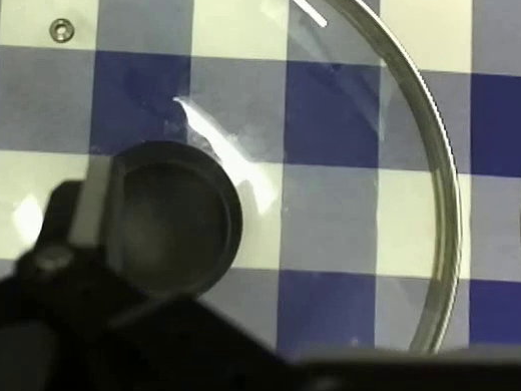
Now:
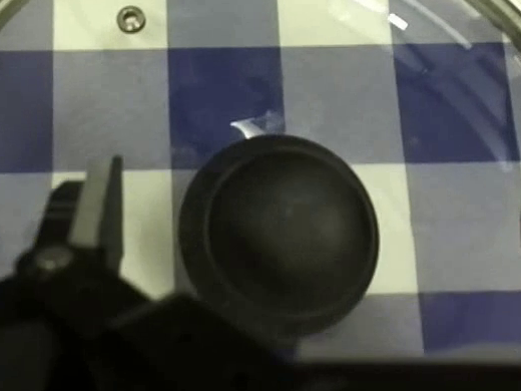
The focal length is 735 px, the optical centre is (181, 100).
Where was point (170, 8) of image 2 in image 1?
[101, 14]
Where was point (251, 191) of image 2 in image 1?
[138, 193]
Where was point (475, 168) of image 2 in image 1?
[339, 172]
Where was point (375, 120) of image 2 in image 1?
[264, 125]
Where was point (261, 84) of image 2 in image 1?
[171, 88]
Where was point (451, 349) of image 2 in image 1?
[301, 315]
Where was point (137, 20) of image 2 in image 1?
[71, 23]
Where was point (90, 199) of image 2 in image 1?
on the gripper
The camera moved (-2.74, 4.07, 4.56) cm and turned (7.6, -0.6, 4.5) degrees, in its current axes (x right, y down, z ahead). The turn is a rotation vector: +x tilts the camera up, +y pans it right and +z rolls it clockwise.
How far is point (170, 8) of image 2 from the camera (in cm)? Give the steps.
Same point in image 1: (101, 14)
Lens distortion: small
Corrected for the turn = (101, 14) rotated by (-7.6, 0.6, -4.5) degrees = (107, 118)
Shift in y = 118 - 8 = 110 px
Pixels from centre = 118 - 100 = 18 px
Depth = (focal length * move down - pixels from centre * move ahead) / shift = (735 * 4.07 - 18 * 4.56) / 110 = (2991.45 - 82.08) / 110 = 2909.37 / 110 = 26.4 cm
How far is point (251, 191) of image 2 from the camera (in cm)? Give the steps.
Same point in image 1: (138, 193)
Lens distortion: small
Corrected for the turn = (138, 193) rotated by (-7.6, 0.6, -4.5) degrees = (156, 297)
Shift in y = 297 - 191 = 106 px
Pixels from centre = 297 - 100 = 197 px
Depth = (focal length * move down - pixels from centre * move ahead) / shift = (735 * 4.07 - 197 * 4.56) / 106 = (2991.45 - 898.32) / 106 = 2093.13 / 106 = 19.7 cm
